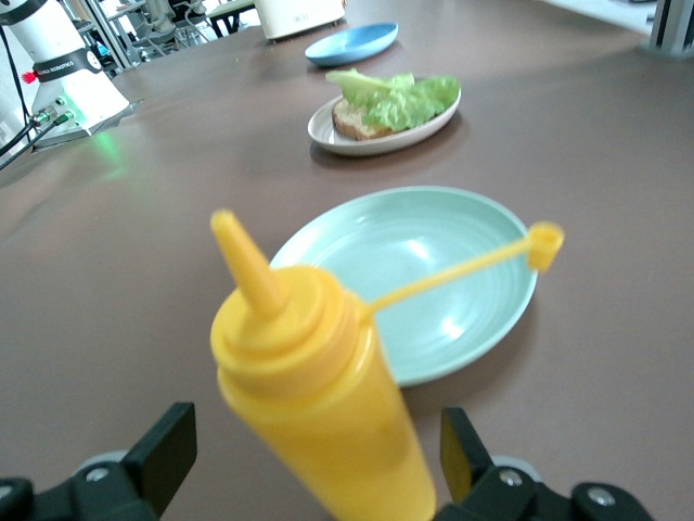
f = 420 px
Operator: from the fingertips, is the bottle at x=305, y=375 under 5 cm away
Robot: No.
